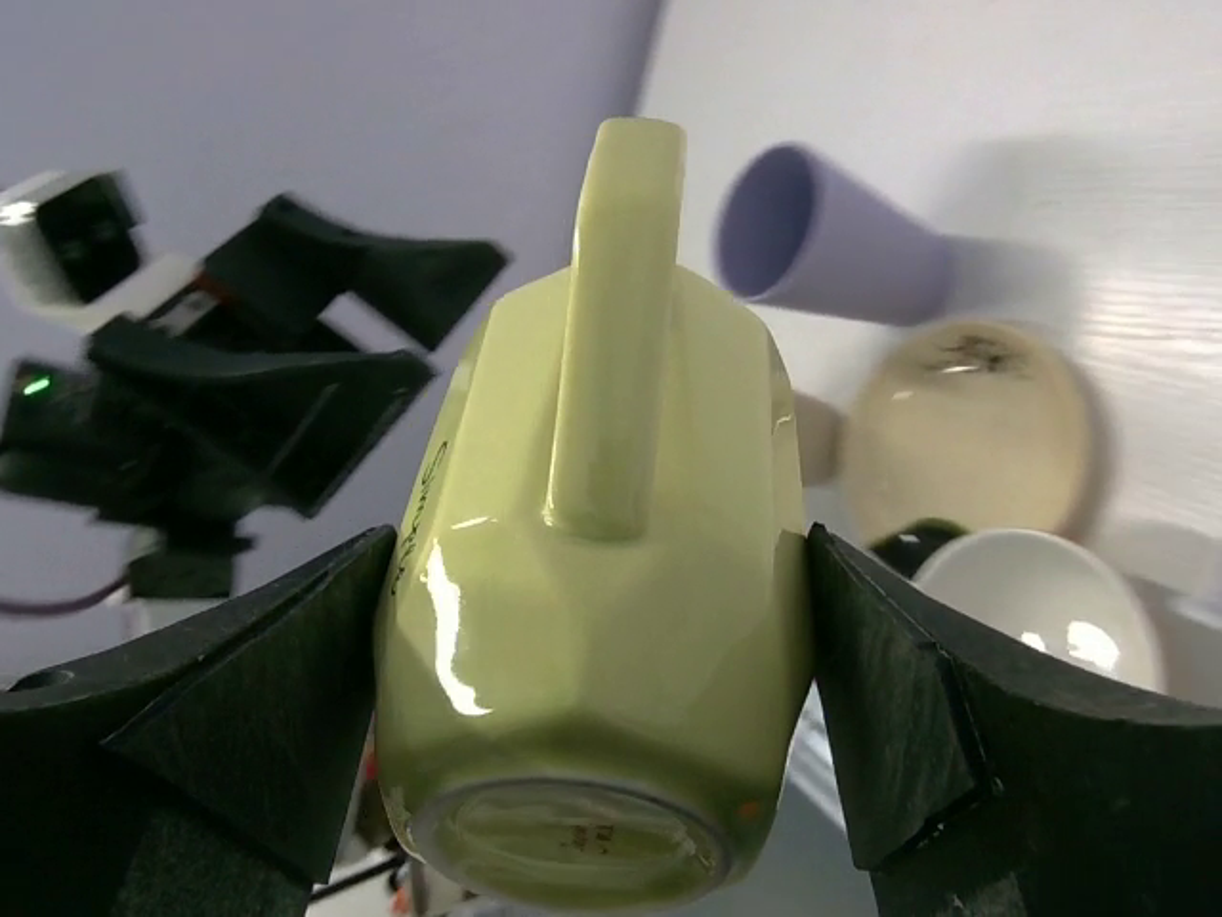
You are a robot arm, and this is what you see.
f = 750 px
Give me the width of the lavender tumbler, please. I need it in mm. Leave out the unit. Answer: 71
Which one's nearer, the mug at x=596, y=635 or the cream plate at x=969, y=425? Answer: mug
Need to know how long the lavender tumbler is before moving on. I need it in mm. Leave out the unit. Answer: 140
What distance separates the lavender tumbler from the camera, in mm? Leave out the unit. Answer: 381
